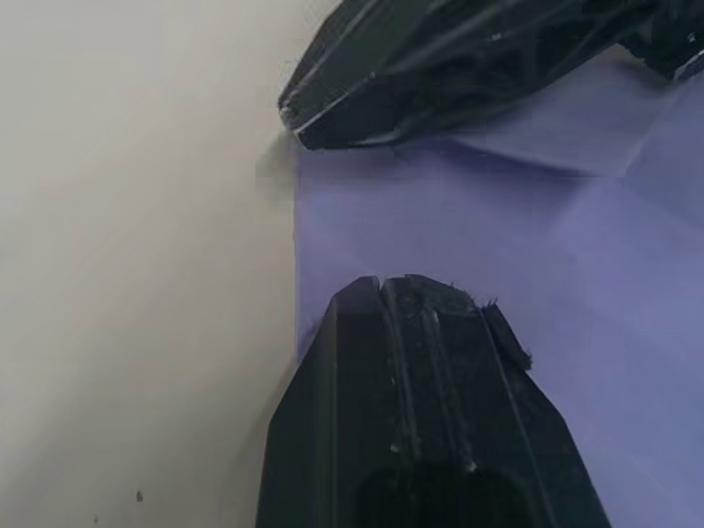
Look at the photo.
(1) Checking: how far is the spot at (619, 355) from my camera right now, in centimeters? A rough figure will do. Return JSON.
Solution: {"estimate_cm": 10}
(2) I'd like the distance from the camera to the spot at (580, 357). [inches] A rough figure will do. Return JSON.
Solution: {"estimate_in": 4}
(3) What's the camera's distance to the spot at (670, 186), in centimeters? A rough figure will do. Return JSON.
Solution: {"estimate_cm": 11}
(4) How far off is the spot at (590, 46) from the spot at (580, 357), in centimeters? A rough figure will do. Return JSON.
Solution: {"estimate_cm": 5}
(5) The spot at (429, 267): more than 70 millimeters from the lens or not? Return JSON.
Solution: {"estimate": true}
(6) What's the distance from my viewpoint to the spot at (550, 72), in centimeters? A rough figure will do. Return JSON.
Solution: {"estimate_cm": 10}
